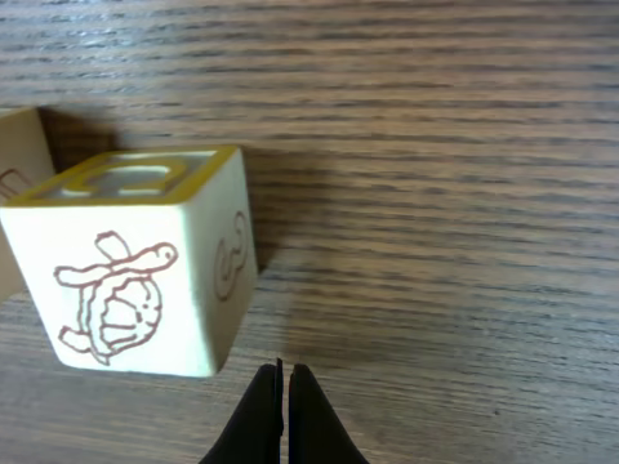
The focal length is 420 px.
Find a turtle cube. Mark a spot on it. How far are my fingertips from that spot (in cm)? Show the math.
Where the fingertips would meet: at (283, 384), depth: about 9.5 cm
Turtle cube: at (129, 231), depth: about 5.7 cm
Forward = object depth - fingertip depth = 5.7 - 9.5 = -3.8 cm
Right of the fingertips: about -2.1 cm
Down from the fingertips: about -3.5 cm
Total distance = sqrt(forward^2 + right^2 + down^2) = sqrt((-3.8)^2 + (-2.1)^2 + (-3.5)^2) = 5.6 cm
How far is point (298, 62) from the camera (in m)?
0.07
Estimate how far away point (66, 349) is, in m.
0.07
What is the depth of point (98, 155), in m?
0.08
